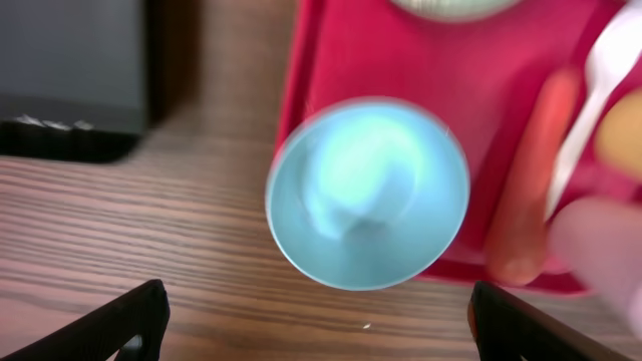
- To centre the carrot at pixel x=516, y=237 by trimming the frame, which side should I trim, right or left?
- Left.
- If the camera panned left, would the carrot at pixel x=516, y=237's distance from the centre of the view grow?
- Yes.
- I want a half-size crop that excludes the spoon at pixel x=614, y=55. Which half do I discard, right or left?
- Right.
